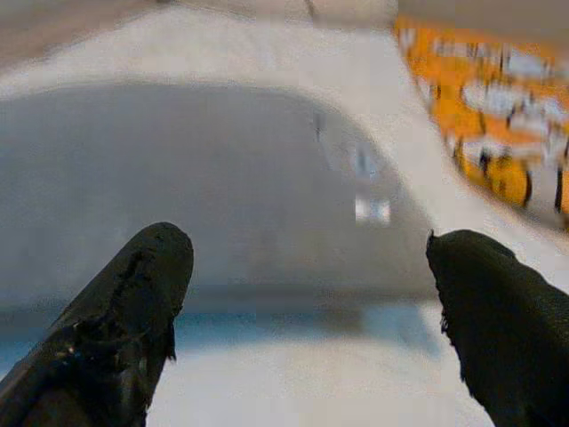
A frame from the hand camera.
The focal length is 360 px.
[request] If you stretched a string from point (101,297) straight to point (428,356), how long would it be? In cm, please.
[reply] 28.6
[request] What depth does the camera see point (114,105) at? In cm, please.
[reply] 25.5
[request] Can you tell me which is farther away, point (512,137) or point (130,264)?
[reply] point (512,137)
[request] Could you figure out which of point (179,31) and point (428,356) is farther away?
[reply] point (179,31)
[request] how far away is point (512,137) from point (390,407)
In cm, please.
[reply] 48.3
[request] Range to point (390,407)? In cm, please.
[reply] 25.7
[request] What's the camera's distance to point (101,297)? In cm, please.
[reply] 6.5
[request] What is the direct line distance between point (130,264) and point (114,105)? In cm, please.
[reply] 21.8
